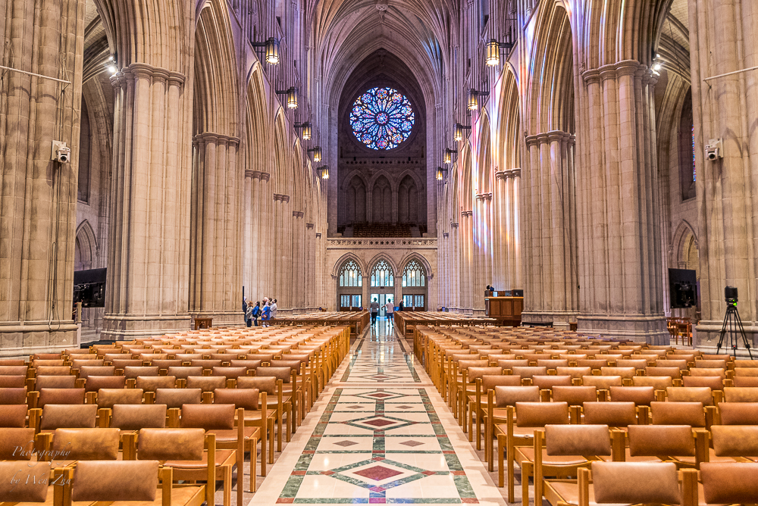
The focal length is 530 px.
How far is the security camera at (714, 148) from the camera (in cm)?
862.5
